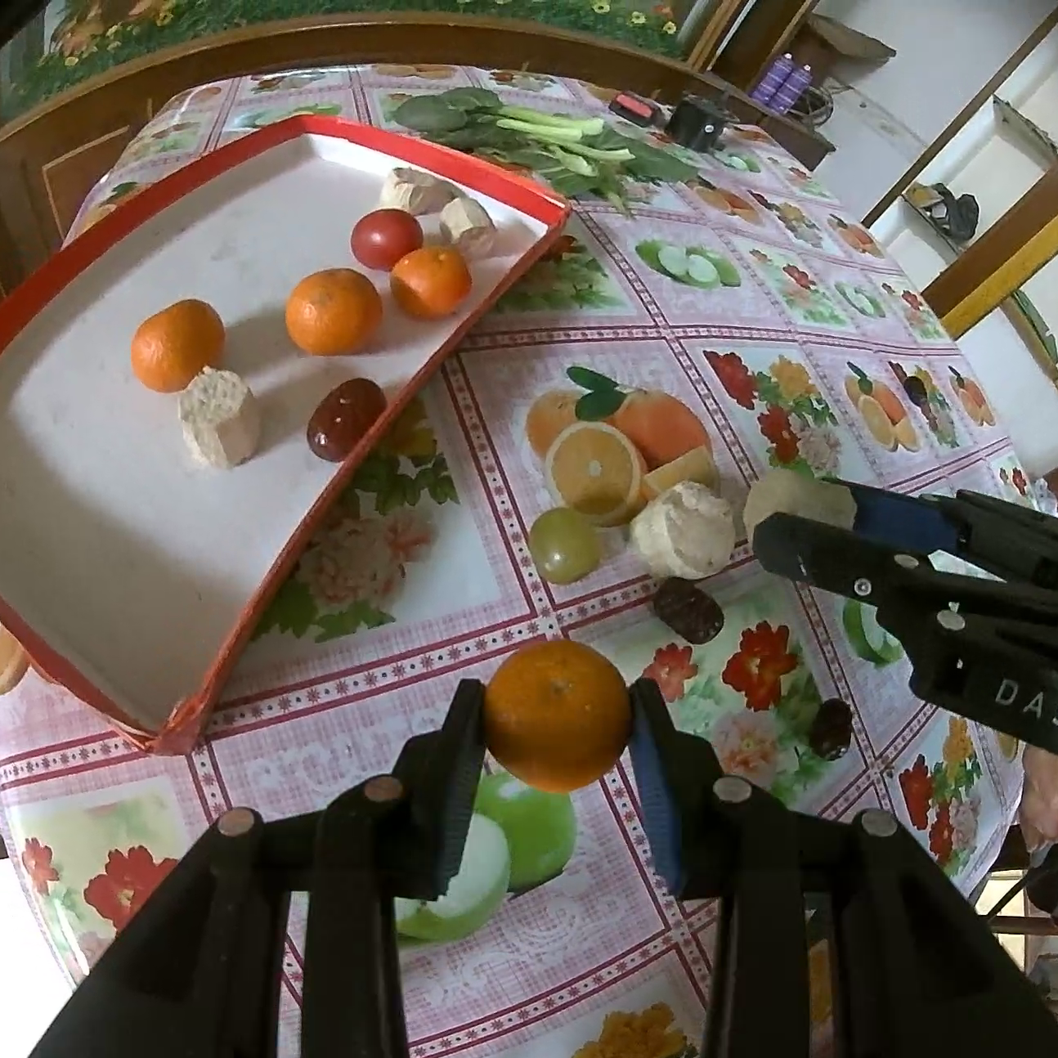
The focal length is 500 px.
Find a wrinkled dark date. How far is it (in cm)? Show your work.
Position in the image: (687, 608)
Endpoints: (658, 586), (717, 634)
Size in pixels = √((717 - 658)² + (634 - 586)²) = 76 px
Actual size ≈ 2.7 cm
Depth = focal length × actual size / size in pixels = 500 × 2.7 / 76 = 17.8 cm
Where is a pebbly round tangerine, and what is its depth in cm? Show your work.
Position in the image: (558, 715)
Endpoints: (485, 725), (631, 708)
Size in pixels = √((631 - 485)² + (725 - 708)²) = 147 px
Actual size ≈ 3.3 cm
Depth = focal length × actual size / size in pixels = 500 × 3.3 / 147 = 11.2 cm
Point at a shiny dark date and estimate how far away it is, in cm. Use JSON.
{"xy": [345, 416], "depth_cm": 14.2}
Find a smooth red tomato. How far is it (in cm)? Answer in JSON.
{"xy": [387, 238], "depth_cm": 17.0}
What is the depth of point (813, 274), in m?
0.356
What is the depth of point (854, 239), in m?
0.436
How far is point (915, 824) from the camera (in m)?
0.183
